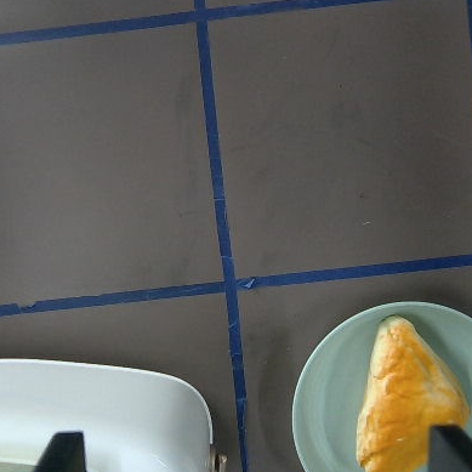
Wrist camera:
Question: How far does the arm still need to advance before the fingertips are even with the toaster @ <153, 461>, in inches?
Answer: 7.1 in.

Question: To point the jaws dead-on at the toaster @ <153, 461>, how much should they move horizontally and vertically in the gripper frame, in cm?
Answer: Left by 4.9 cm / down by 9.8 cm.

